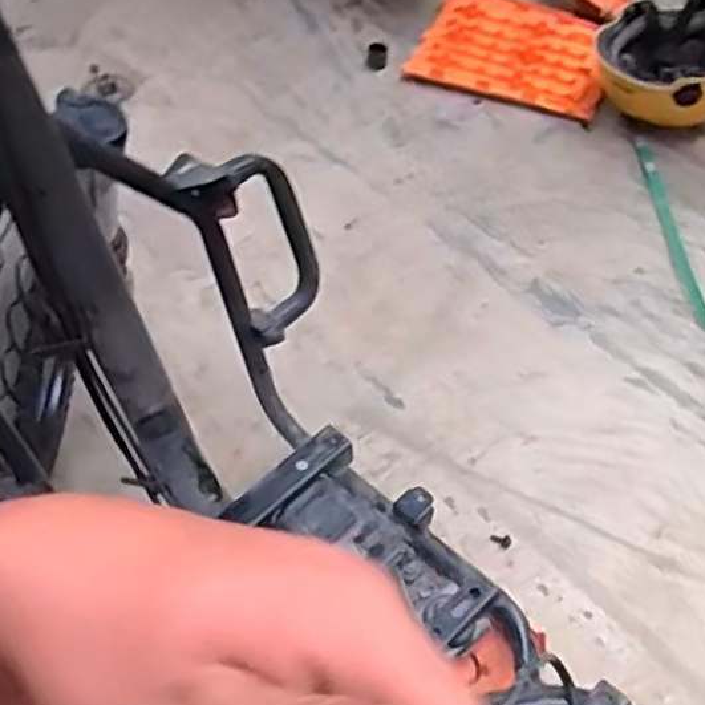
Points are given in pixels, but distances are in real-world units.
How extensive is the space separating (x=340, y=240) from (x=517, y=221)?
264 mm

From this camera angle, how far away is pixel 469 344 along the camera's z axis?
1.11 metres

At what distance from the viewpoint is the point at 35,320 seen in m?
0.71

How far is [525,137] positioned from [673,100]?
0.753ft

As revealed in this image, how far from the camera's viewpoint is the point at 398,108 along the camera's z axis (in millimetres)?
1439

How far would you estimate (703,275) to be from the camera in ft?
3.96

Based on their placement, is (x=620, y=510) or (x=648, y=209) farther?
(x=648, y=209)

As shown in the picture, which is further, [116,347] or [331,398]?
[331,398]

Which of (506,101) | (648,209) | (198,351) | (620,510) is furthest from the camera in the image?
(506,101)

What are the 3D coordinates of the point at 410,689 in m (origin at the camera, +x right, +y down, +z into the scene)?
(0.013, 0.075, 0.188)

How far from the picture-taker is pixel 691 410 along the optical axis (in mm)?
1078

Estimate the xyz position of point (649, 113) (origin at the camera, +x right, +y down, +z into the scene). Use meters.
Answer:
(0.462, -0.370, 1.333)

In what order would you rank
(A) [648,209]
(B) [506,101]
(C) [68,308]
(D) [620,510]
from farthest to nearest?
(B) [506,101], (A) [648,209], (D) [620,510], (C) [68,308]

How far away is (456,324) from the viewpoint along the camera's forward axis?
1130 mm

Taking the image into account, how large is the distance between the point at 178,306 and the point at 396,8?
0.85 m

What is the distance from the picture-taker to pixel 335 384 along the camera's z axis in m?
1.09

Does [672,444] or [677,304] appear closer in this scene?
[672,444]

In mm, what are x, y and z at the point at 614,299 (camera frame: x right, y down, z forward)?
(364, -74, 1183)

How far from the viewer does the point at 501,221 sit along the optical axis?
4.159ft

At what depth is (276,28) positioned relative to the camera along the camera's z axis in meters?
1.67

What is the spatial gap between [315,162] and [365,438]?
0.49 metres

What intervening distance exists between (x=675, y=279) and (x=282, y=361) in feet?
1.85

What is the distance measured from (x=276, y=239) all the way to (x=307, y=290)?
19.55 inches
